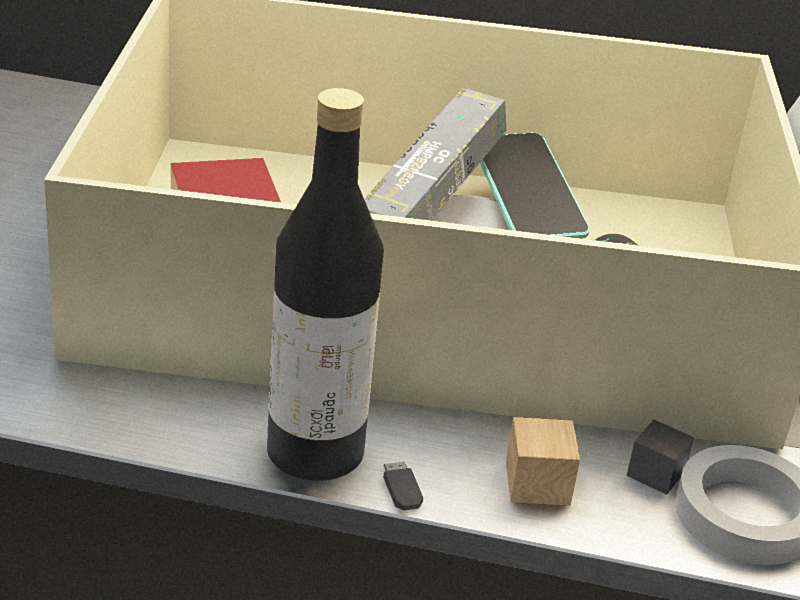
Looking through the camera, the bottle at pixel 325,308 is about nine hundred eighty-six millimetres away.
The cube at pixel 659,456 sits one thousand eighty-four millimetres from the camera.
Straight-line distance, the cube at pixel 659,456 to the box at pixel 440,158: three hundred sixty-six millimetres.
